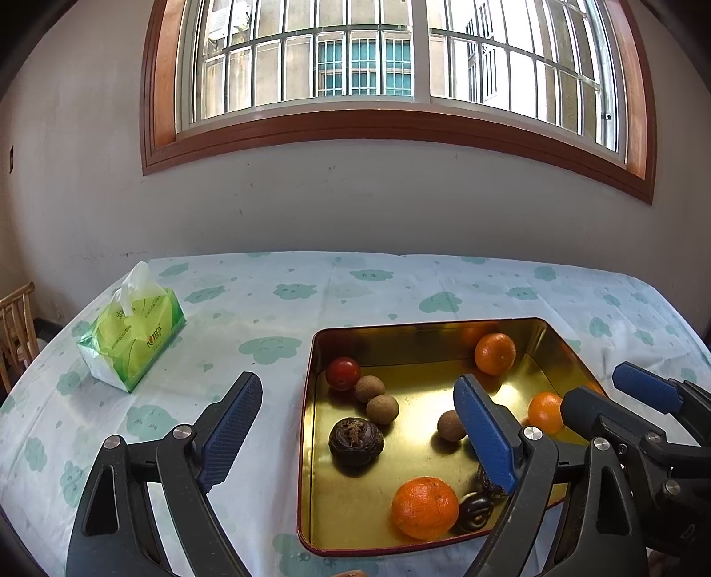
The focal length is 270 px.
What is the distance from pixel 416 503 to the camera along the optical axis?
11.8 centimetres

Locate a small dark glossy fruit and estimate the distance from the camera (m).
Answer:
[473,513], 0.115 m

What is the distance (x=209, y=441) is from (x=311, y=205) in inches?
23.14

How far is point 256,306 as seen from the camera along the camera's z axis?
1.170 ft

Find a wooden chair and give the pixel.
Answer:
[16, 329]

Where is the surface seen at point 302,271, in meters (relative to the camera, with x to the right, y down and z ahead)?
(-0.089, -0.048, 0.443)

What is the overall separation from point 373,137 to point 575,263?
2.046 ft

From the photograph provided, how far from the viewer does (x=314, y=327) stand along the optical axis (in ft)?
1.037

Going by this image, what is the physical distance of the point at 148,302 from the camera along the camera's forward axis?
0.814 ft

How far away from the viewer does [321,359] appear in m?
0.238

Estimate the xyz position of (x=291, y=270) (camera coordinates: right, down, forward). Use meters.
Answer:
(-0.110, -0.051, 0.446)

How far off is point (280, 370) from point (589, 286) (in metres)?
0.578

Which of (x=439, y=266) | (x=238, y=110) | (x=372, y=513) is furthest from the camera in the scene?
(x=238, y=110)

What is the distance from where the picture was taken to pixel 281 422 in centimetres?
20.3

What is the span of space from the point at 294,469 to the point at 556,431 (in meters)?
0.209

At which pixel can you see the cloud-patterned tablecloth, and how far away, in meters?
[249, 311], 0.345 meters

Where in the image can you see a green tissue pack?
(133,337)

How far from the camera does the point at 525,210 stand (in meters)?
0.533

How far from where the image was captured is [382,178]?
1.784 ft

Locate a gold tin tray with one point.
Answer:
(311, 444)

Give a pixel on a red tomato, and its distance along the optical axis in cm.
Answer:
(342,373), 22.0 cm

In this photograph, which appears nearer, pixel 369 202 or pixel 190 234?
pixel 369 202

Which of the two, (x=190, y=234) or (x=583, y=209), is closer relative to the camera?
(x=583, y=209)
